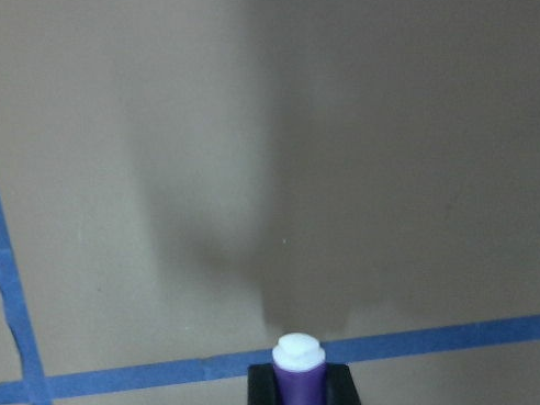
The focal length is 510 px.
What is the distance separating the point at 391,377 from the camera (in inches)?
7.83

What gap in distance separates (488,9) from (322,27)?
5.7 centimetres

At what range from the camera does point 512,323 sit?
0.194 m

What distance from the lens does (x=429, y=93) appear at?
0.597 feet

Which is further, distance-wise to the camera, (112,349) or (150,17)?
(112,349)

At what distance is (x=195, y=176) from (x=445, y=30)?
10.2 cm

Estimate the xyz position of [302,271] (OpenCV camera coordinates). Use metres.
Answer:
(0.012, 0.026, 0.194)

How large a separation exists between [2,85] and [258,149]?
97mm

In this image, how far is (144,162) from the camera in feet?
0.621

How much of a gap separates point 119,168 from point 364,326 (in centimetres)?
11.1

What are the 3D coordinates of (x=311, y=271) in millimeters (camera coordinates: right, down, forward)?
(16, 26, 193)

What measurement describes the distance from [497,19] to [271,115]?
8.4 centimetres

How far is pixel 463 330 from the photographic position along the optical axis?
0.195 metres

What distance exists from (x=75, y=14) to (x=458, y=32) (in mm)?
135

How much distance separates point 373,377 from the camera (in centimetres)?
19.9

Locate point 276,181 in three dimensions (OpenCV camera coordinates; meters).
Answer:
(0.002, -0.008, 0.189)

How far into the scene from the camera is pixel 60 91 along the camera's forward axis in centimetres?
18.6

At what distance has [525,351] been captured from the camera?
19.5 centimetres

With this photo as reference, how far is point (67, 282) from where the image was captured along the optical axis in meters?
0.197
